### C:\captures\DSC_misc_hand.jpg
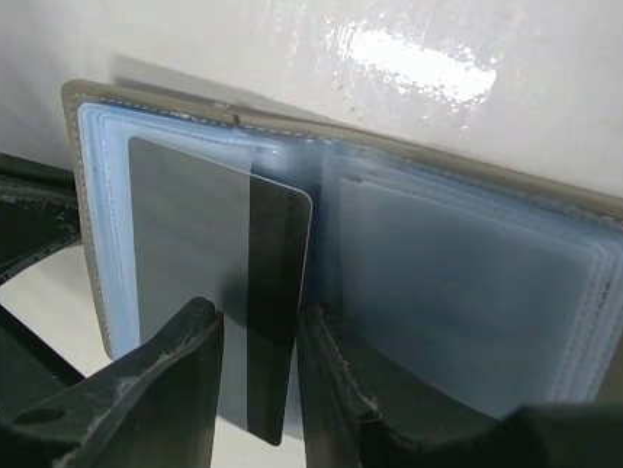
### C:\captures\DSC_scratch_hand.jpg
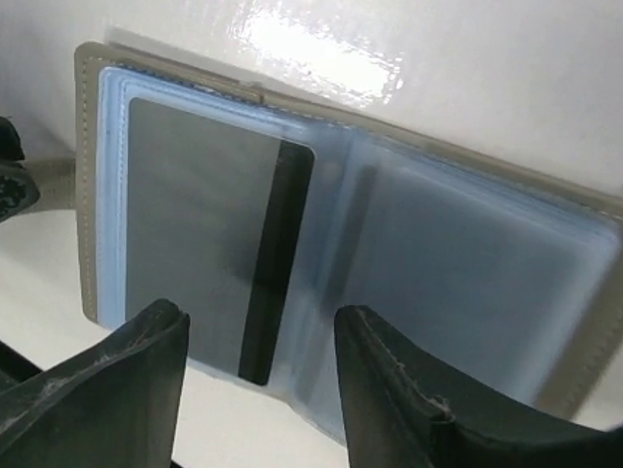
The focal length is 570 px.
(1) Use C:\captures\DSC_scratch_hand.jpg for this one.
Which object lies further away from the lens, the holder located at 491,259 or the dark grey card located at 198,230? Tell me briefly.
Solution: Looks like the dark grey card.
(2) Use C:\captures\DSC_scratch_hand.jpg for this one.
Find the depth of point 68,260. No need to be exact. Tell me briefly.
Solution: 0.21 m or so.
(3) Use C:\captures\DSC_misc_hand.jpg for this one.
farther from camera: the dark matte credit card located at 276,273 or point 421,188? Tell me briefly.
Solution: I think the dark matte credit card located at 276,273.
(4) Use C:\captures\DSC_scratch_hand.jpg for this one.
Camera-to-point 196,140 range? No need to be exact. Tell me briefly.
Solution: Looks like 0.15 m.
